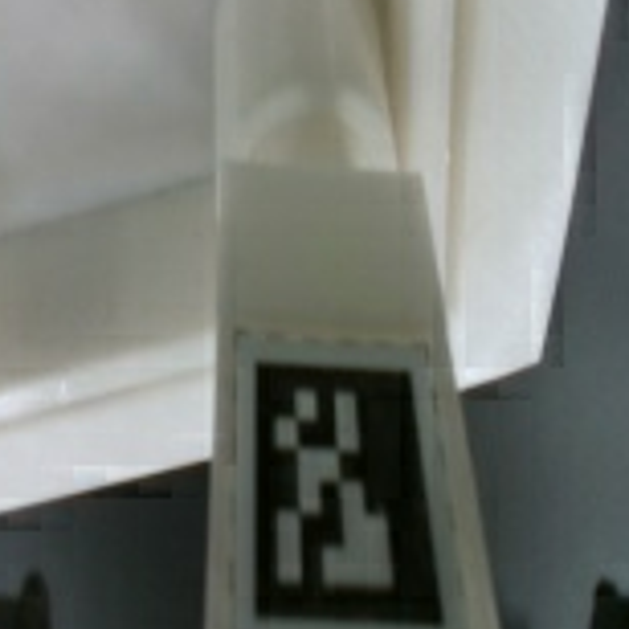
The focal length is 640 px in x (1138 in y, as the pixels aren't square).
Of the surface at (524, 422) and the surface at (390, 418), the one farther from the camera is the surface at (524, 422).
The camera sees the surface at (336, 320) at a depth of 91 mm.
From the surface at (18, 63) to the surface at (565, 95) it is 108 mm.
